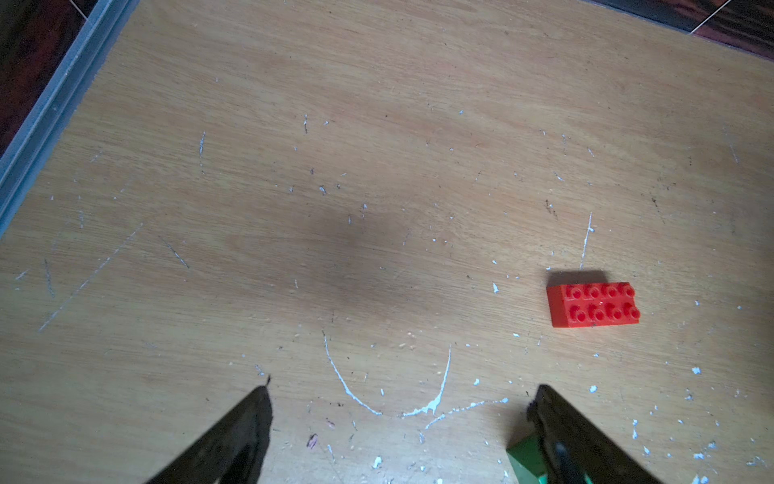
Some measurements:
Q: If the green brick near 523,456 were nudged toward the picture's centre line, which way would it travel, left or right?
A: Left
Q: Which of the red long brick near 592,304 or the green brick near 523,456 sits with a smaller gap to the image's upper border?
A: The red long brick
